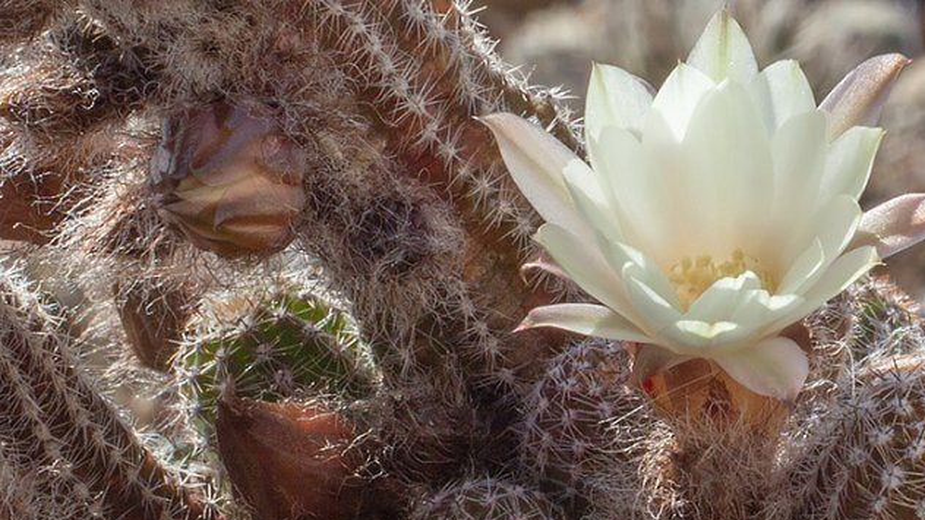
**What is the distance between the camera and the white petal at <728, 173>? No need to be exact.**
approximately 211 mm

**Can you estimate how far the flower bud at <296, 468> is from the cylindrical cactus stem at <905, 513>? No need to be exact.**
approximately 65 mm

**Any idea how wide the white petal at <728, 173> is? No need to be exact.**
approximately 8 mm

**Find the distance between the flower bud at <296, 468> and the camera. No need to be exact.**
approximately 242 mm

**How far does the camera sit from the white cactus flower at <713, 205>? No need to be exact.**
approximately 212 mm

